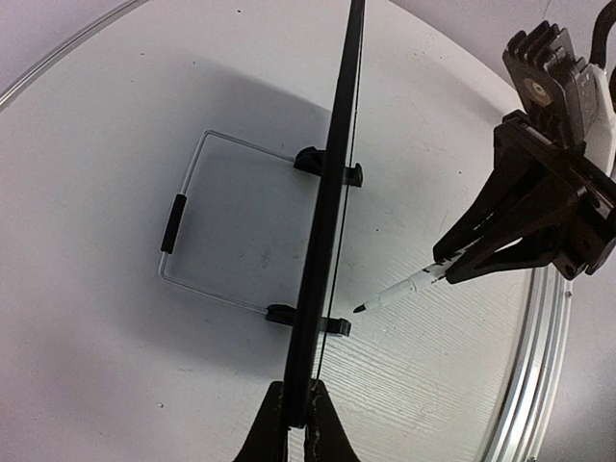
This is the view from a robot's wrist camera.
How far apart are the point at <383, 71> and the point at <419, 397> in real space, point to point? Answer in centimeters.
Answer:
43.2
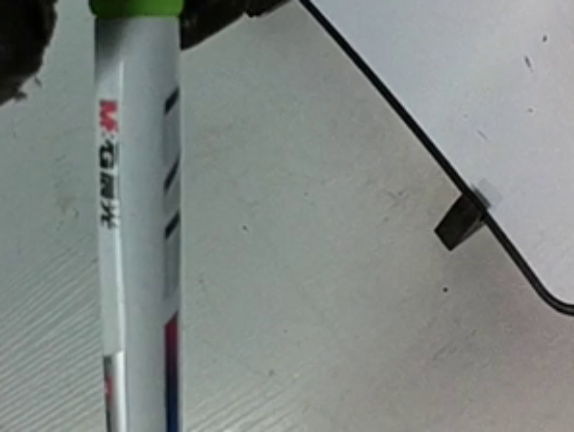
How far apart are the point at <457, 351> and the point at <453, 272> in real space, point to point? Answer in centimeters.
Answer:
3.7
